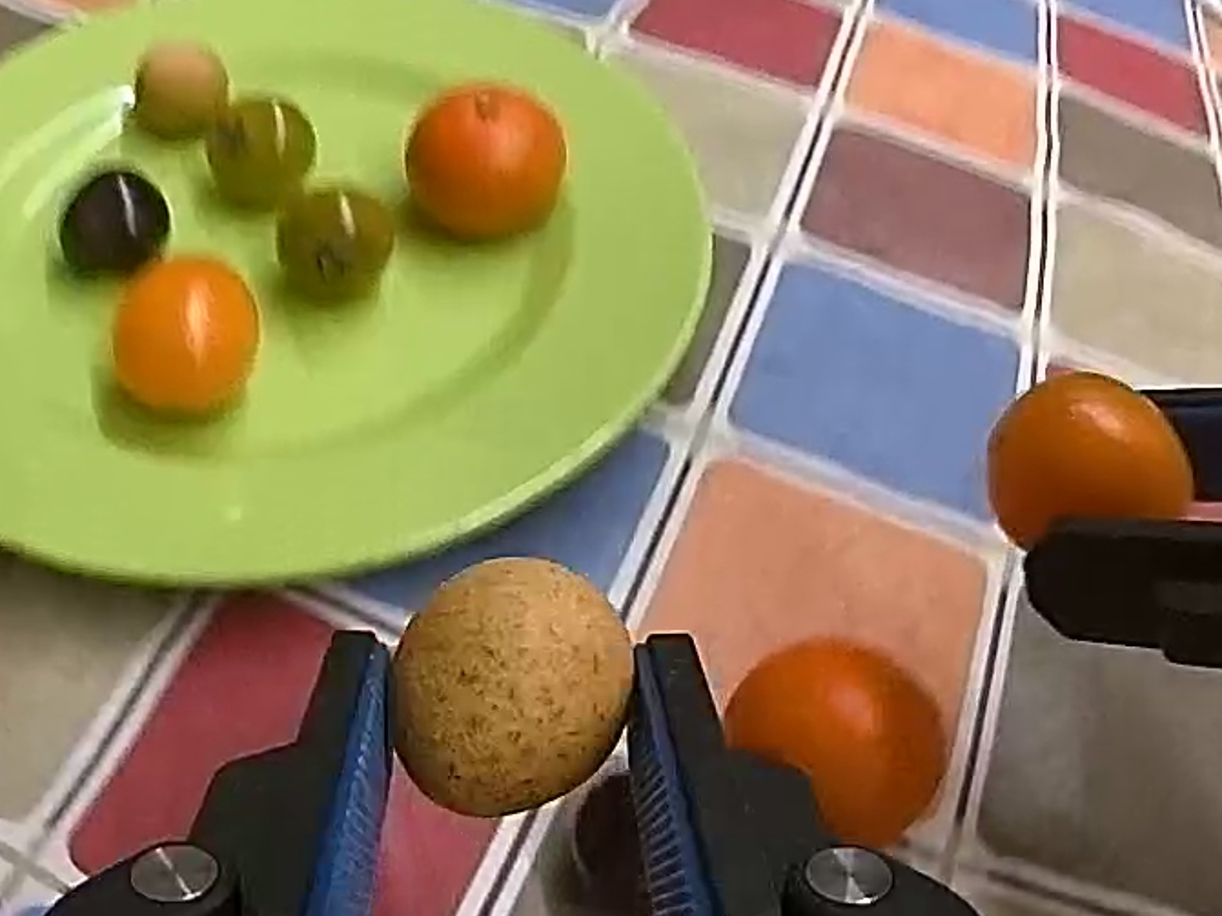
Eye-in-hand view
Prompt: Using the wrist camera's axes, express the position of the tan speckled round fruit at column 514, row 685 relative to the colourful checked cloth at column 978, row 237 as left/right, up/down and forward/back distances. Report lengths in metres. Round it.
Response: 0.14 metres to the left, 0.07 metres down and 0.20 metres back

Prompt: Tell me whether the tan speckled round fruit at column 514, row 685 has to head closer to the camera or farther from the camera to reach the green plate at column 450, row 456.
Response: Farther

Prompt: Is the tan speckled round fruit at column 514, row 685 too wide to fit between gripper fingers opened all the way to 0.04 metres?
Response: No

Prompt: relative to the green plate at column 450, row 456, is the colourful checked cloth at column 978, row 237 down or up in the photo
Response: Up

Prompt: In relation to the colourful checked cloth at column 978, row 237, is the green plate at column 450, row 456 right or left in the image?
Response: Left

